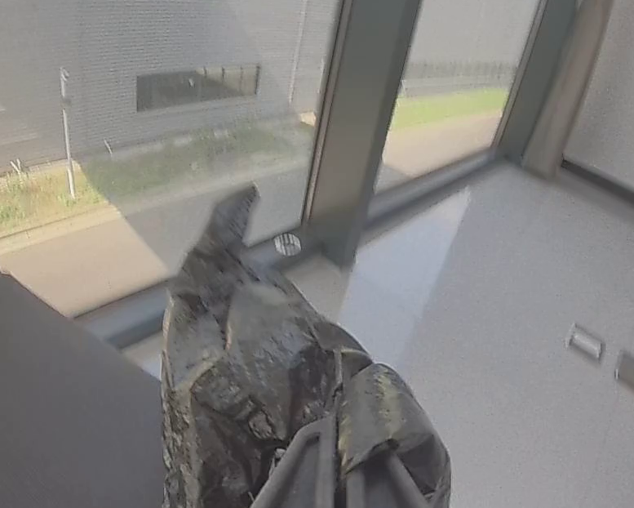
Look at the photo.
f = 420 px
- Can you tell how far the surface at (418, 353) is from the camera?
- Around 0.99 m
- Can you tell how far the surface at (331, 184) is from the camera?
- Around 1.08 m
- Can you tell how far the surface at (536, 150) is from the camera?
- Around 2.02 m
- Can you tell how far the surface at (583, 122) is from the camera?
- Around 2.03 m
- Can you tell how far the surface at (605, 405) is from the camera?
- Around 0.91 m
- Can you tell how far the surface at (426, 137) is from the camera?
- Around 1.53 m
